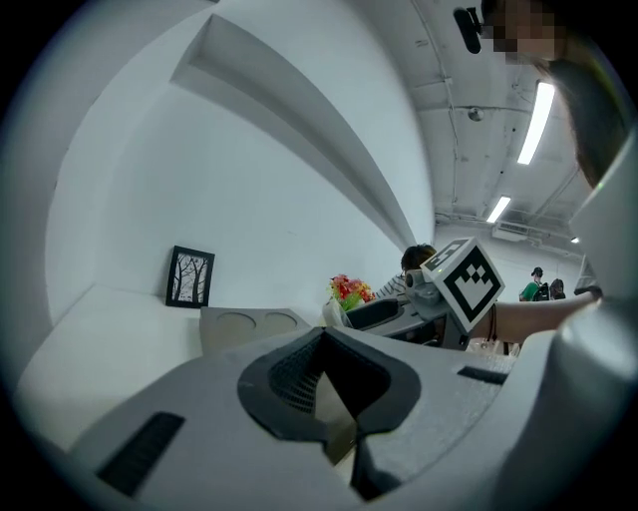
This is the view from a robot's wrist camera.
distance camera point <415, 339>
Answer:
Estimated at 0.126 m.
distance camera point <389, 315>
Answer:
Estimated at 0.198 m.
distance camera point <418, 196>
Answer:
Estimated at 1.409 m.
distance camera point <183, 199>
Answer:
Estimated at 0.302 m.
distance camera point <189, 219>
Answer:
Estimated at 0.324 m.
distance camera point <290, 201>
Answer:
Estimated at 0.543 m.
